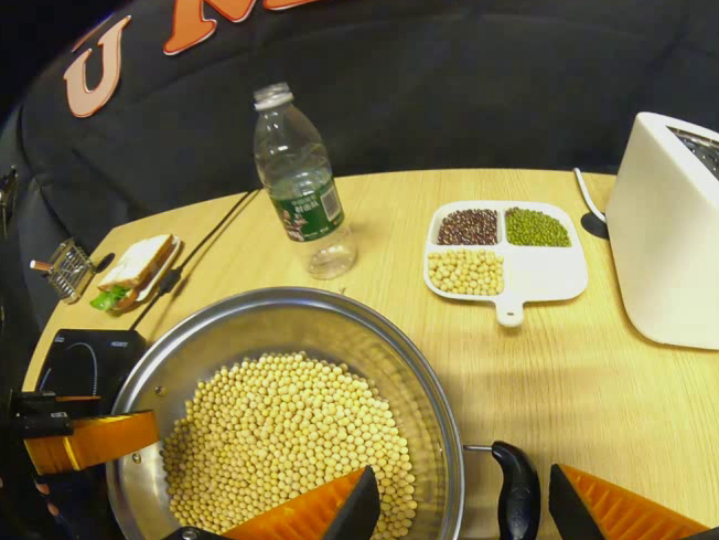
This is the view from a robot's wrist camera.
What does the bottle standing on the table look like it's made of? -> It looks like clear plastic.
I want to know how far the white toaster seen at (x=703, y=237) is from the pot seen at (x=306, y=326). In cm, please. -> about 28.4 centimetres
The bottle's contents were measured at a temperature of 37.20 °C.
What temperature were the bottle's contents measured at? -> The bottle's contents were measured at 37.20 °C.
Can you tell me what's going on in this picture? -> A robot gripper with orange fingers is over a wooden table set with a big metal pan of round yellow beans, a plastic bottle, a sandwich, a divided white tray of beans and a white appliance.
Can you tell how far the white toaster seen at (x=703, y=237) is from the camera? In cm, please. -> about 14.2 centimetres
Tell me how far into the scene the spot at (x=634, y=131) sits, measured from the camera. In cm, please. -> about 24.7 centimetres
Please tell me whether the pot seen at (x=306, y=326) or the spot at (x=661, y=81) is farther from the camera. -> the spot at (x=661, y=81)
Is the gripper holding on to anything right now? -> Nothing that I can see
